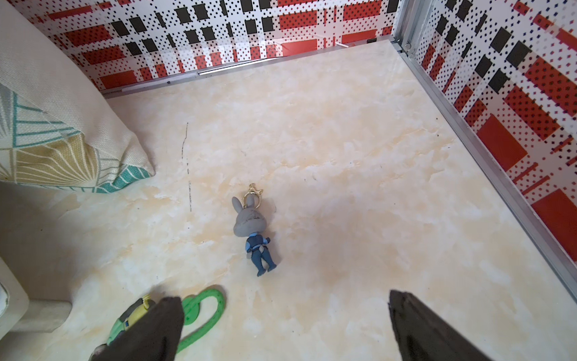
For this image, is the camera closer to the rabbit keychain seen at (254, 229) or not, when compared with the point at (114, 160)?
Yes.
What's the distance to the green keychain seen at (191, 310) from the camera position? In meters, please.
Roughly 0.217 meters.
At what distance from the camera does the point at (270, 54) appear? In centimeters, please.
Around 45.9 centimeters.
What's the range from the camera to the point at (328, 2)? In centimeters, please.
40.4 centimeters, roughly.
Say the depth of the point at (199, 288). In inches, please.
I'd say 9.1 inches.
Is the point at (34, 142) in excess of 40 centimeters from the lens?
No.
